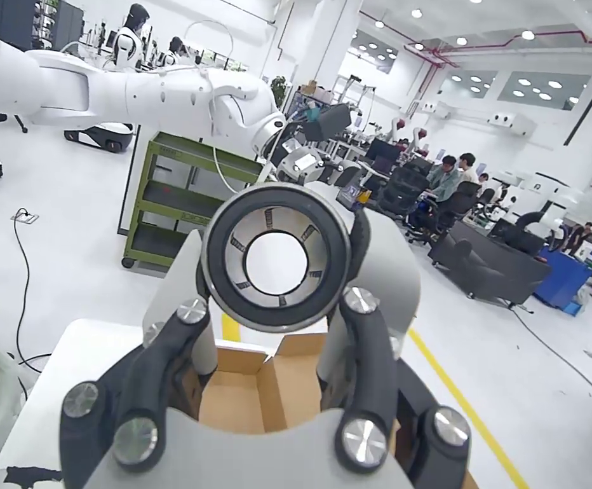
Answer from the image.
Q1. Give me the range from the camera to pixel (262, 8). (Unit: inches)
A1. about 220.3 inches

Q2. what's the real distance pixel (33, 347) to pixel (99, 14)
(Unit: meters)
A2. about 6.806 meters

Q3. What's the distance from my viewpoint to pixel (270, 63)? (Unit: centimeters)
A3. about 573.6 centimeters

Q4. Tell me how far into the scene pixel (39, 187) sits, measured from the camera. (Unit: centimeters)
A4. about 188.2 centimeters

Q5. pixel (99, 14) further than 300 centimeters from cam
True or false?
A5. true

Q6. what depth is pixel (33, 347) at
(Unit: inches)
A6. about 41.7 inches

